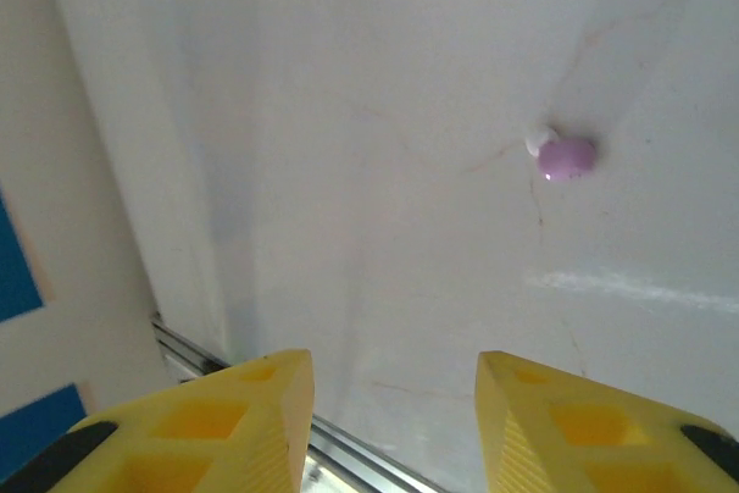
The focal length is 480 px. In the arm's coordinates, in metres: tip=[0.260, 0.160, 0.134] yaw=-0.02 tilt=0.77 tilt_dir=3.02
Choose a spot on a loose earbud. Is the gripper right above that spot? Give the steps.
Loose earbud: at (567, 156)
Spot straight below the gripper: (628, 199)
Offset right in the picture: about -0.021 m
Offset up in the picture: about 0.014 m
Picture right, in the arm's axes = (cos(yaw), sin(yaw)) = (cos(-0.02), sin(-0.02)) = (1.000, -0.020)
Picture up, in the arm's axes = (-sin(yaw), cos(yaw)) = (0.020, 1.000)
Move = offset right * picture right + offset up * picture up = -0.021 * (1.000, -0.020) + 0.014 * (0.020, 1.000) = (-0.021, 0.014) m
Goal = tip + move = (0.260, 0.160) + (-0.021, 0.014) = (0.239, 0.174) m
Length of the move = sqrt((-0.021)^2 + 0.014^2) = 0.025 m
Lined up (within 0.02 m)? 0.025 >= 0.02, so no
